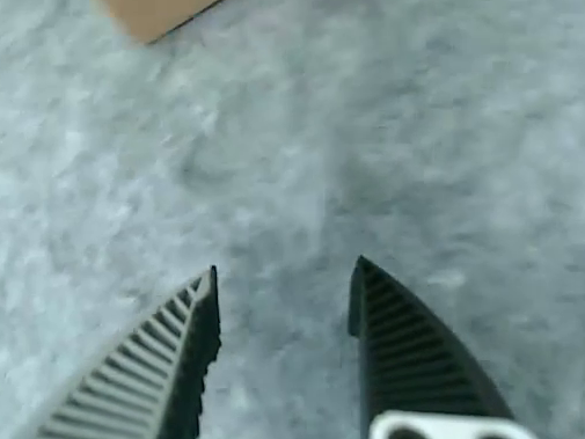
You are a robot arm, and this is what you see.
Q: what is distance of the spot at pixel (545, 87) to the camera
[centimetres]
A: 16.4 centimetres
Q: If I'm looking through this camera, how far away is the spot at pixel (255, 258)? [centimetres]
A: 16.6 centimetres
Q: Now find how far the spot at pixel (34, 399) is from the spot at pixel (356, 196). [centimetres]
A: 12.5 centimetres
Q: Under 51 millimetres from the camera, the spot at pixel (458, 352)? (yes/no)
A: no
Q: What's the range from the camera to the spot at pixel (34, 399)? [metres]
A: 0.170 metres
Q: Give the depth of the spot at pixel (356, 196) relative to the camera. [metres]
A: 0.166 metres
